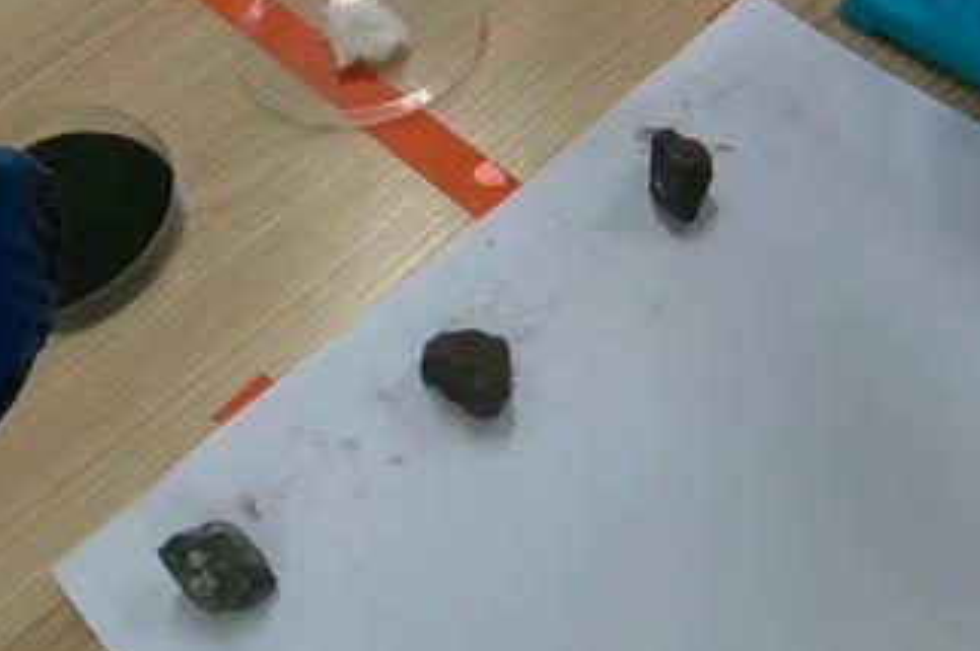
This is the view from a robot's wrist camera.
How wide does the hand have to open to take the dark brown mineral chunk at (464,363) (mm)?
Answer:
Close to 25 mm.
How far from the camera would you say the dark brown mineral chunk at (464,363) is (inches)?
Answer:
Approximately 13.0 in.
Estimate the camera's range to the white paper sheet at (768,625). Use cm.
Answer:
I'd say 29.3 cm.
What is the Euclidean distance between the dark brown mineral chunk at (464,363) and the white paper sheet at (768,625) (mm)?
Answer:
~102 mm
